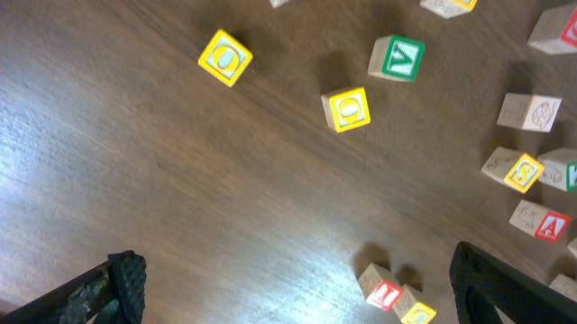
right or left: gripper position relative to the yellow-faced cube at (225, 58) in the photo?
Right.
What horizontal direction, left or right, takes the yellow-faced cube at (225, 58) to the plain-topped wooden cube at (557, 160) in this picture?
Right.
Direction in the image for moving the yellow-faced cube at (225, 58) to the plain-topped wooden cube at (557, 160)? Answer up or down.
Down.
